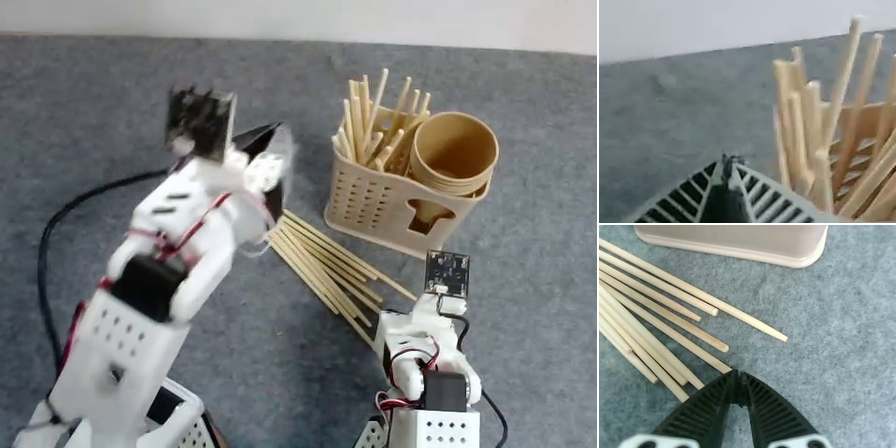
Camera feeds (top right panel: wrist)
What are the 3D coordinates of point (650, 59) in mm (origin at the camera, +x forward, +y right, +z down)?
(511, -103, -55)

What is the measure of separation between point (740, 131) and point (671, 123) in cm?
6.5

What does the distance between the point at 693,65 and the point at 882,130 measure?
0.961 feet

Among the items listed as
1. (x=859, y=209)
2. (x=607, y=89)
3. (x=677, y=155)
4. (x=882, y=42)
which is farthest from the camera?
(x=882, y=42)

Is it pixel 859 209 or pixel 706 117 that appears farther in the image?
pixel 706 117

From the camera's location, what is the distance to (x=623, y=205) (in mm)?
378

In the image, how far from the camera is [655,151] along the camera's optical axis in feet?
1.380

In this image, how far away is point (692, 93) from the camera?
0.481m

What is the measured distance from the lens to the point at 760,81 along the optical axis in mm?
507

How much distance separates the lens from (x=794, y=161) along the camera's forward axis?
0.741 ft

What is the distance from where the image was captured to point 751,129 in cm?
45.4

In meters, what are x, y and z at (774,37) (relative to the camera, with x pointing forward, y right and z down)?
(0.553, 0.031, -0.086)

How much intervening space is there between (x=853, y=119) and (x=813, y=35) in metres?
0.324

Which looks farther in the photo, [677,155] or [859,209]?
[677,155]

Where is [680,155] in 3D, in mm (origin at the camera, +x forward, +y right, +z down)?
(421, -59, 38)

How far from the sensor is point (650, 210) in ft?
0.348

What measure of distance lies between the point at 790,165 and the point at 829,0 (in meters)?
0.363

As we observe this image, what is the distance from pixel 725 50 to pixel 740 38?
0.070ft

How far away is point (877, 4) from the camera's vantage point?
58.1 cm

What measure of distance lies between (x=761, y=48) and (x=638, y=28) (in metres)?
0.145

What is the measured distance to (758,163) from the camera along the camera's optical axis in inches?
16.69

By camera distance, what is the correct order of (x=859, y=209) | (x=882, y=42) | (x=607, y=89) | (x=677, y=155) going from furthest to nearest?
(x=882, y=42) → (x=607, y=89) → (x=677, y=155) → (x=859, y=209)

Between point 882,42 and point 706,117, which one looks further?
point 882,42
